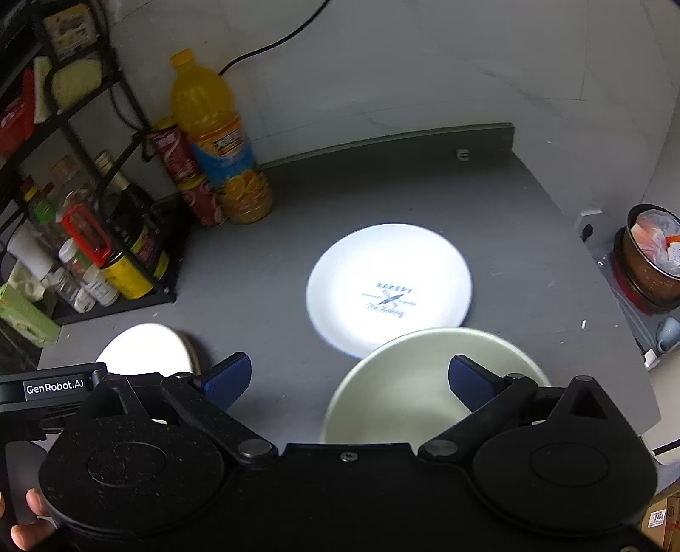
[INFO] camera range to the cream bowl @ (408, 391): 21 cm
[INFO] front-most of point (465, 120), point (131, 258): Point (131, 258)
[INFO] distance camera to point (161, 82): 33 cm
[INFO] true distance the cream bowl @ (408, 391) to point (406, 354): 3 cm
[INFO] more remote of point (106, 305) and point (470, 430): Point (106, 305)
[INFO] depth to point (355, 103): 41 cm
